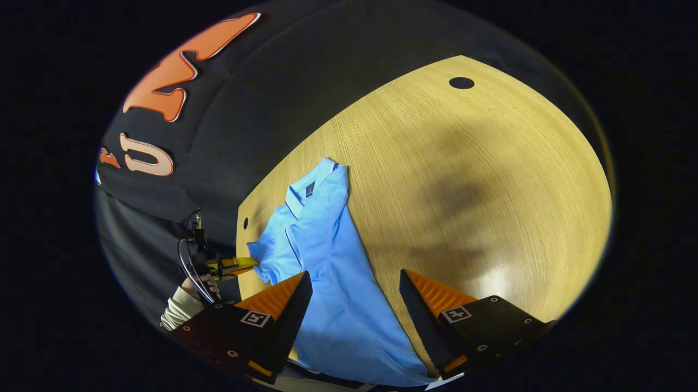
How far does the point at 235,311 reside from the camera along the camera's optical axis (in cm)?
6.3

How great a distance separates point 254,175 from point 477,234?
26.25 inches

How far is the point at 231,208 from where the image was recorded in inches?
27.94

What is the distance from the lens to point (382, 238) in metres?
0.243

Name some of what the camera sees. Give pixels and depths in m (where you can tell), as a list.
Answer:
- shirt (332, 283): 0.261 m
- pale sleeve (177, 310)

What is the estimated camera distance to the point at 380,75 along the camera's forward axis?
1.072ft

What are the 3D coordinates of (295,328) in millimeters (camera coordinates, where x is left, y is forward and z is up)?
(36, 83, -97)

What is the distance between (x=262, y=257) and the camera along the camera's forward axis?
434 mm

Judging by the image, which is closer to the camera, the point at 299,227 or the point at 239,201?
the point at 299,227

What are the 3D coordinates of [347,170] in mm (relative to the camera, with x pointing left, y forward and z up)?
(5, 334, 67)

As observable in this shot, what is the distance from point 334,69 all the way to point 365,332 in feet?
1.873

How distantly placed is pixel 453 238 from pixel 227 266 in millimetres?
482

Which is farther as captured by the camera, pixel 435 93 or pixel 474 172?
pixel 435 93

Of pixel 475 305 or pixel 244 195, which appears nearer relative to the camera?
pixel 475 305

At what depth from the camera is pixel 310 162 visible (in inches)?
17.24

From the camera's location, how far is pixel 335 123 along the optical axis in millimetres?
427

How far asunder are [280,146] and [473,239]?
54.7cm

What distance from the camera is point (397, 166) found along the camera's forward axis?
26.6cm
